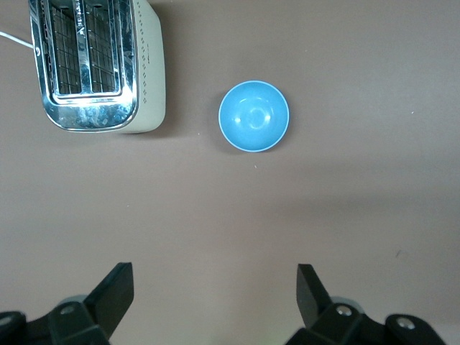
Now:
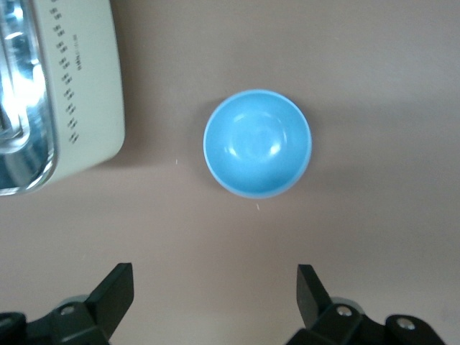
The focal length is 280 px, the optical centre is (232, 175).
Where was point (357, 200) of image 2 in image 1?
[326, 160]
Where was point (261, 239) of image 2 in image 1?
[258, 190]
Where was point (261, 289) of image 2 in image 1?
[259, 230]
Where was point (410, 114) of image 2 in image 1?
[358, 99]
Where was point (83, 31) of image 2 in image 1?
[150, 43]
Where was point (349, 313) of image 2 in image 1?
on the gripper
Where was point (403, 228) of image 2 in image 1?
[361, 181]
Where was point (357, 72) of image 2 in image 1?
[320, 71]
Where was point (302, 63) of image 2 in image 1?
[283, 66]
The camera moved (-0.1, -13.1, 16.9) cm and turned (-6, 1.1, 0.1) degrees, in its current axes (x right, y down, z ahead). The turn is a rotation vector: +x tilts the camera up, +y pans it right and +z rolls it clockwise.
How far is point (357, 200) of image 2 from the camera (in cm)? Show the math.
In image 1: (326, 160)
Lens distortion: small
Corrected for the turn = (326, 160) rotated by (6, -1.1, -0.1) degrees = (321, 130)
Shift in y = 130 - 200 = -70 px
Pixels from centre = 130 - 175 = -45 px
Depth = (focal length * move down - pixels from centre * move ahead) / shift = (280 * (-13.1) - (-45) * 16.9) / (-70) = (-3668 - (-760.5)) / (-70) = -2907.5 / (-70) = 41.5 cm
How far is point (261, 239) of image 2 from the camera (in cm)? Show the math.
In image 1: (258, 190)
Lens distortion: small
Corrected for the turn = (258, 190) rotated by (6, -1.1, -0.1) degrees = (253, 161)
Shift in y = 161 - 239 = -78 px
Pixels from centre = 161 - 175 = -14 px
Depth = (focal length * move down - pixels from centre * move ahead) / shift = (280 * (-13.1) - (-14) * 16.9) / (-78) = (-3668 - (-236.6)) / (-78) = -3431.4 / (-78) = 44.0 cm
